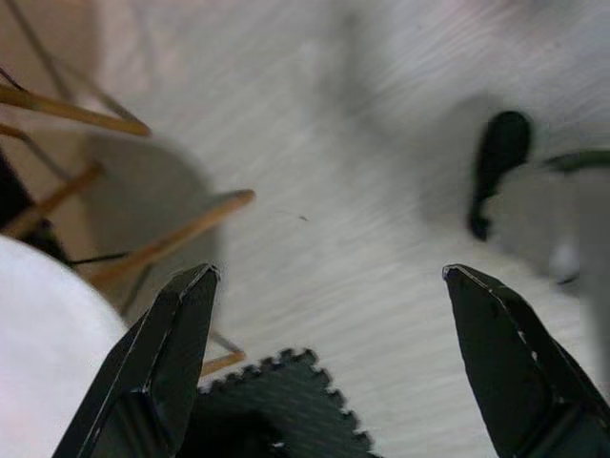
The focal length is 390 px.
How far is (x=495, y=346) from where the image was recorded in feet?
0.280

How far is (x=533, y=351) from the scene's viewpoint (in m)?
0.073

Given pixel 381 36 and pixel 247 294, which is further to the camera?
pixel 247 294

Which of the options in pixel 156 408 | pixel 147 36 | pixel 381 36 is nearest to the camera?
pixel 156 408

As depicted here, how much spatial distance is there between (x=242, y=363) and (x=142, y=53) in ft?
2.100

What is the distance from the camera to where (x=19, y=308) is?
0.382m

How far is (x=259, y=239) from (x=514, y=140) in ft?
1.476

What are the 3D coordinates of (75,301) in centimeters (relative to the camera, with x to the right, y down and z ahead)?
(-22.6, 7.0, 37.5)

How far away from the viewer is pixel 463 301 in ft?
0.343

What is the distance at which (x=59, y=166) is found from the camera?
2.783 ft

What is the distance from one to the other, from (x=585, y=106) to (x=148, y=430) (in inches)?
25.91

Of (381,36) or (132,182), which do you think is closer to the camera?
(381,36)

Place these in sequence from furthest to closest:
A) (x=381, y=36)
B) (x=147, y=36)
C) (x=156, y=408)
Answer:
(x=147, y=36)
(x=381, y=36)
(x=156, y=408)

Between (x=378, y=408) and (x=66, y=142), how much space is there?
85.5 centimetres

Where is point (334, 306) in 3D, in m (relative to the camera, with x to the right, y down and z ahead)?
(0.048, 0.145, 0.723)

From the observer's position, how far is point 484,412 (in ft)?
0.296

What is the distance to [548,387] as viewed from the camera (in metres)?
0.068

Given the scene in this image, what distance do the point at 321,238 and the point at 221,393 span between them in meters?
0.427

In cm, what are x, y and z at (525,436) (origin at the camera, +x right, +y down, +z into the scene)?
(4.2, 4.0, 7.4)

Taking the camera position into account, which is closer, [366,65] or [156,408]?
[156,408]

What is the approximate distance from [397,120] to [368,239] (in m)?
0.202

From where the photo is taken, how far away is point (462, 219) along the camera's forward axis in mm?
612

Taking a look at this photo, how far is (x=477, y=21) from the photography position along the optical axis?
55.9 cm
